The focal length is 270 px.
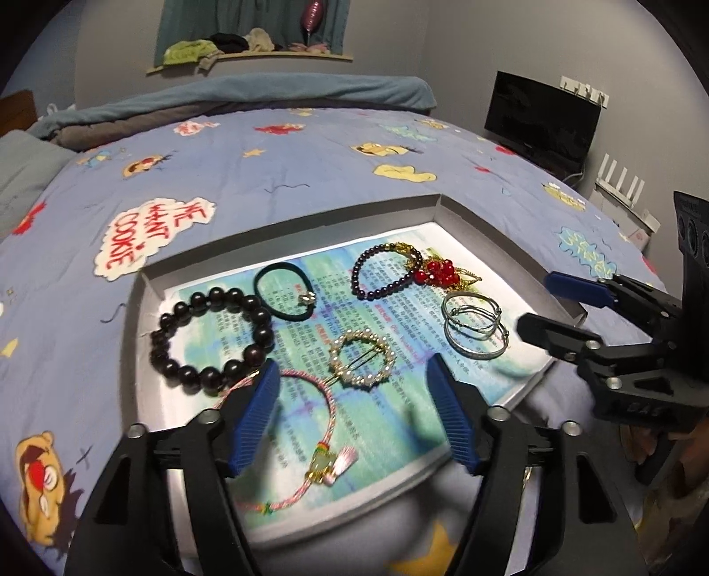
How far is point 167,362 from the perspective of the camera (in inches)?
5.20

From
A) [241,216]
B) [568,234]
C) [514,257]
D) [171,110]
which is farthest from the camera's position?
[171,110]

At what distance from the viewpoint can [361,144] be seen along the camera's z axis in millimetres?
507

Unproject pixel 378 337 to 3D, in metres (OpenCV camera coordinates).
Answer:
(0.015, 0.029, 0.172)

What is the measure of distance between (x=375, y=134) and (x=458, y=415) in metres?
0.66

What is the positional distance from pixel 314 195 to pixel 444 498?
0.32 metres

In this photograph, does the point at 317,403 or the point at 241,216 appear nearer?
the point at 317,403

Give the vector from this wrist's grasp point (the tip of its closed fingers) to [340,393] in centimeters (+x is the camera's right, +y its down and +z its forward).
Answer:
(-0.8, 2.2, 1.5)

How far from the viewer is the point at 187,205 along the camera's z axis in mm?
275

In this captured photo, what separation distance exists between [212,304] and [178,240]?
0.11 metres

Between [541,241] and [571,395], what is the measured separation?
229 millimetres

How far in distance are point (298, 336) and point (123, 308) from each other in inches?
5.90

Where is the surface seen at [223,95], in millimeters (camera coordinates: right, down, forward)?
(-474, -713, 708)

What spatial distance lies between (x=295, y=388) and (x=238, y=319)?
0.07 metres

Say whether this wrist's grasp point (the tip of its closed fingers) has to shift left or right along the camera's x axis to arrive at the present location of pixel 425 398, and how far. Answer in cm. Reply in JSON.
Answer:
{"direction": "right", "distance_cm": 4.1}

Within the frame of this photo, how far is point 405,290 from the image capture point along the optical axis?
20.7 centimetres

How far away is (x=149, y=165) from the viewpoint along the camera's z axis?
38.3cm

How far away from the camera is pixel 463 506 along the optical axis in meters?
0.10

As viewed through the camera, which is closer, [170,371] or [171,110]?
[170,371]

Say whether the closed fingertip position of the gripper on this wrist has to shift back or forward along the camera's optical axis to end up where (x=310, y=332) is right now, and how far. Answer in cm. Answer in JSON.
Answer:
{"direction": "forward", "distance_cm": 4.3}

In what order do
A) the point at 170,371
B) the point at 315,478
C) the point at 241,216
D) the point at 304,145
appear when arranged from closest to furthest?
the point at 315,478, the point at 170,371, the point at 241,216, the point at 304,145

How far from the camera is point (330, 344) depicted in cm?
16.2

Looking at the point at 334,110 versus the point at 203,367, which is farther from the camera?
the point at 334,110

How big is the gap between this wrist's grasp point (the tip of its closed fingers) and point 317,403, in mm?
34

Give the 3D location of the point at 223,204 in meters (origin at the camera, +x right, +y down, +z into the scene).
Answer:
(-0.152, -0.103, 0.282)

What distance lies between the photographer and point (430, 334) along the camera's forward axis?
0.18 m

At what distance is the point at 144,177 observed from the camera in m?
0.34
